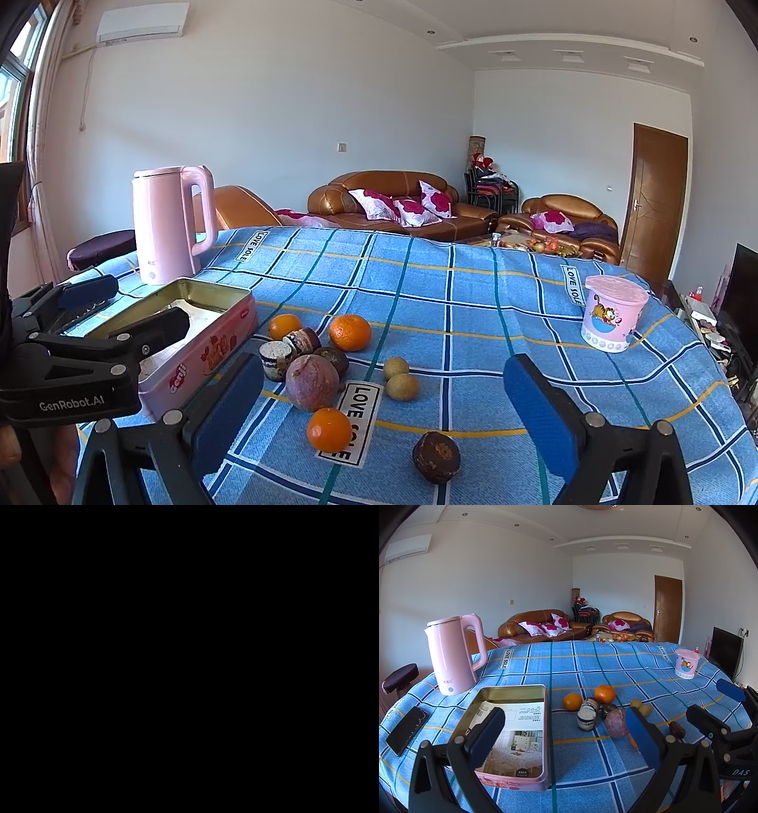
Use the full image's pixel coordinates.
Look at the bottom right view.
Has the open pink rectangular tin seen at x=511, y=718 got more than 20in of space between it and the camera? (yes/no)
No
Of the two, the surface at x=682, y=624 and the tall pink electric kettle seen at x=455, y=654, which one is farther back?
It's the surface at x=682, y=624.
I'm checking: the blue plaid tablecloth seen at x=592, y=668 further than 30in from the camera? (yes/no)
No
